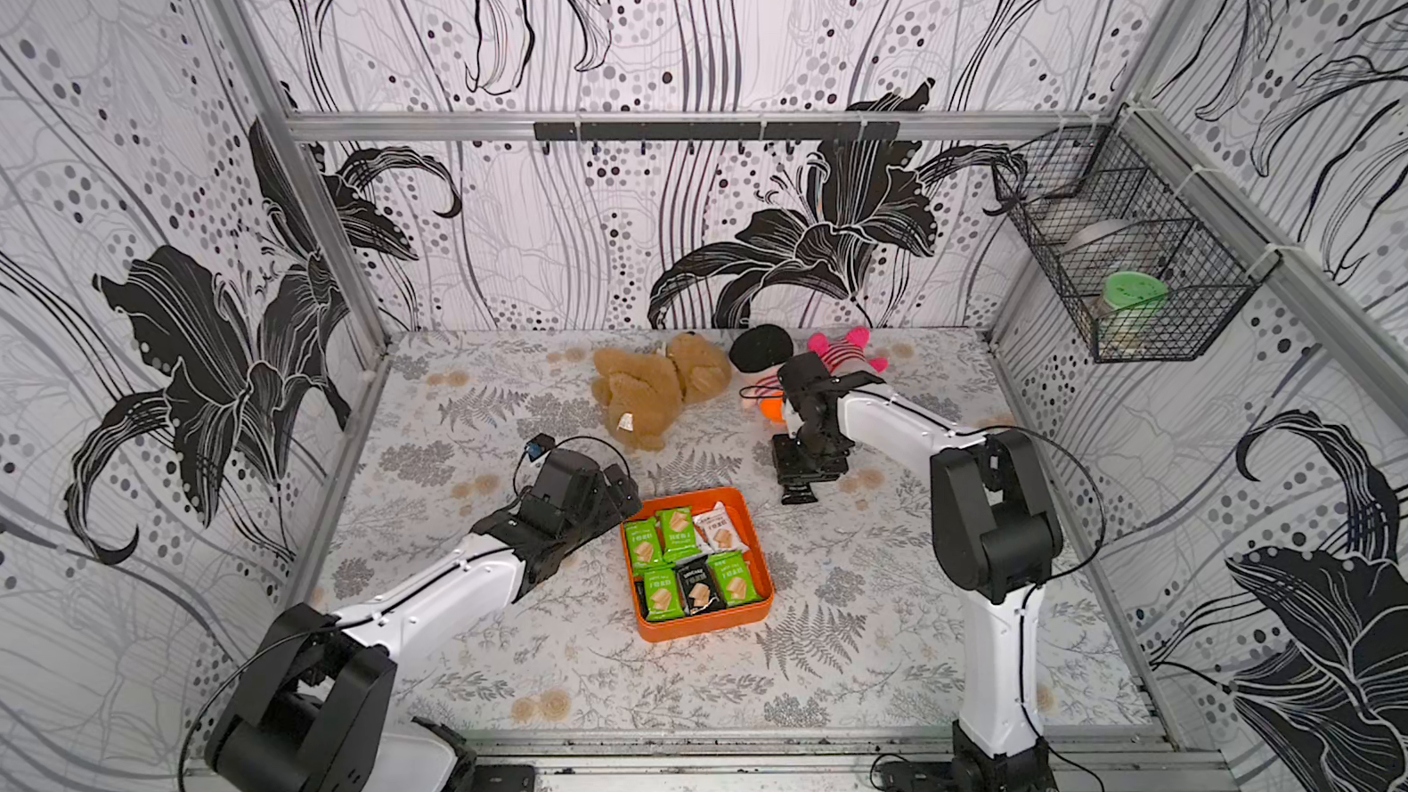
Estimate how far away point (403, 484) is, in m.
1.038
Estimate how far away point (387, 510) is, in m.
1.005
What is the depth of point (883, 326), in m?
1.263
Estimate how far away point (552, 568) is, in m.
0.666
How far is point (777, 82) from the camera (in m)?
0.916
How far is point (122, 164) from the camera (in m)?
0.669
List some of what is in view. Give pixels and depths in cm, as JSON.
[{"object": "green lidded cup", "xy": [1127, 326], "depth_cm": 83.3}, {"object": "brown teddy bear plush", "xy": [645, 396], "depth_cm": 101.3}, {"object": "aluminium front rail", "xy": [693, 783], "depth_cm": 76.4}]
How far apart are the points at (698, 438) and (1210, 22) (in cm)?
86.0
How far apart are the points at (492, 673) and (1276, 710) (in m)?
0.901
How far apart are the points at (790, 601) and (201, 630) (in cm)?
76.1
